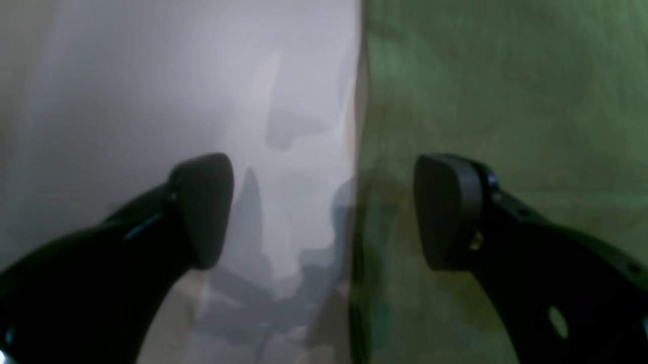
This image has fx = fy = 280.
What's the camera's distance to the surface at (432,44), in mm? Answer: 134
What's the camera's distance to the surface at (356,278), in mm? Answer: 147
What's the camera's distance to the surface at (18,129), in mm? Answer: 121
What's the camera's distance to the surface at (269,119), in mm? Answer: 131
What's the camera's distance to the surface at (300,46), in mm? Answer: 127
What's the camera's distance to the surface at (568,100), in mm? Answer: 146
